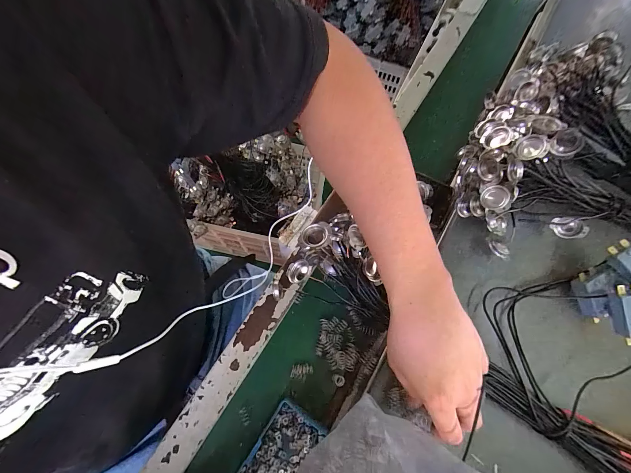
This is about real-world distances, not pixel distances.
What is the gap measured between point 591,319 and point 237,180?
0.80 metres

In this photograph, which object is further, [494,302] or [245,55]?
[494,302]

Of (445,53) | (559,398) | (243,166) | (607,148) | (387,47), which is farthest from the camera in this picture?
(387,47)

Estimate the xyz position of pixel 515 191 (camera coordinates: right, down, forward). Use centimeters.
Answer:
(23.9, -5.3, 33.8)

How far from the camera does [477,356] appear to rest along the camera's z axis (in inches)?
9.43

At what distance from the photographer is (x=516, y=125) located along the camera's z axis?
1.116 ft

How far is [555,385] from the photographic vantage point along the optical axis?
32.6cm

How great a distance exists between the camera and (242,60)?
0.18m

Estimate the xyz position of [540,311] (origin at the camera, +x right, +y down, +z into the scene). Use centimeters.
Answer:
(28.2, 9.4, 35.4)

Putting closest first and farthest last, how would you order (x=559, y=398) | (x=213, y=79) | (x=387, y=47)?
1. (x=213, y=79)
2. (x=559, y=398)
3. (x=387, y=47)

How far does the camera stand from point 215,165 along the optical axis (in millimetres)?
823

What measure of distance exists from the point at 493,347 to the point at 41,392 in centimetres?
42.5

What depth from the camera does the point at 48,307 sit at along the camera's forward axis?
16.6cm

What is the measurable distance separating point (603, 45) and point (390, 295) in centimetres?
54.3

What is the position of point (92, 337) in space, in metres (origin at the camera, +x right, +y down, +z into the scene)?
(-0.159, 0.072, 0.202)

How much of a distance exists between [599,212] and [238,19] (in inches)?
19.12

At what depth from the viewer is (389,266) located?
228 millimetres

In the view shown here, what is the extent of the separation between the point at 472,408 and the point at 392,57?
3.248 feet

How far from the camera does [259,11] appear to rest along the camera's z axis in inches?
6.95

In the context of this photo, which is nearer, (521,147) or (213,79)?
(213,79)

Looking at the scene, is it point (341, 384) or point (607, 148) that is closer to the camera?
point (341, 384)

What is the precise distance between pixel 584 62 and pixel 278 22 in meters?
0.51

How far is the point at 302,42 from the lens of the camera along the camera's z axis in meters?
0.20
